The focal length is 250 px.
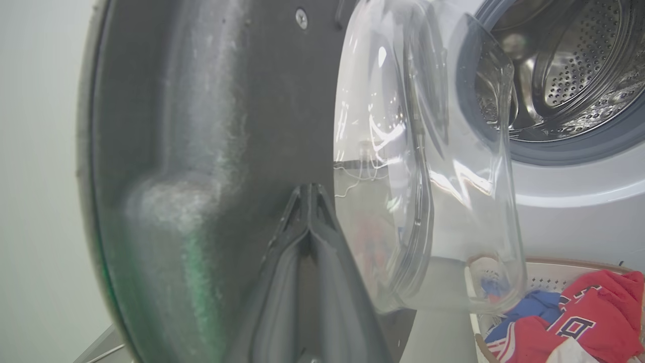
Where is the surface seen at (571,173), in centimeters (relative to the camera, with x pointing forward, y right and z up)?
(43.2, 46.3, 0.2)

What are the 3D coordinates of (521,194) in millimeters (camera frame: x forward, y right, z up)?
(483, 406, -39)

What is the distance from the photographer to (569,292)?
42.0 centimetres

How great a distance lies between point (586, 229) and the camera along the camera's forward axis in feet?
1.481

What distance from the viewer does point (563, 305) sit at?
0.405 metres

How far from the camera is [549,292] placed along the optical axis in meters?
0.464

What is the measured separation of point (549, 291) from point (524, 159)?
271 mm

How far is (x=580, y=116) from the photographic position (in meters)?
0.422

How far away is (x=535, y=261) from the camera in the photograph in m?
0.465

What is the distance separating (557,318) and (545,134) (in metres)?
0.328

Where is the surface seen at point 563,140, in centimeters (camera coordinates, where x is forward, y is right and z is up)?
(43.0, 44.5, 6.3)

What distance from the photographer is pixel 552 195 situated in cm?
46.1

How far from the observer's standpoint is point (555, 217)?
46.4 cm

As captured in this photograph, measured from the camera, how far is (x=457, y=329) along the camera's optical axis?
0.526 m
